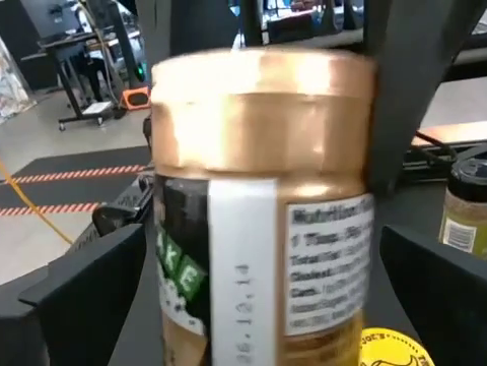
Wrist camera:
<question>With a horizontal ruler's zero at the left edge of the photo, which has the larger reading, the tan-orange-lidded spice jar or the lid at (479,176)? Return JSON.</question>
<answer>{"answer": "the lid"}</answer>
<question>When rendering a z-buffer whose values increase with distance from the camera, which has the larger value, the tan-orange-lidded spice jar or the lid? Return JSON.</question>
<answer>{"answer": "the lid"}</answer>
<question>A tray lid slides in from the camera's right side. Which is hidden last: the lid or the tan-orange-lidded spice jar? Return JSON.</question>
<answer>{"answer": "the tan-orange-lidded spice jar"}</answer>
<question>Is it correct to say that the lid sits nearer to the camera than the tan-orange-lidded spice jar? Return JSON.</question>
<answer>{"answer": "no"}</answer>
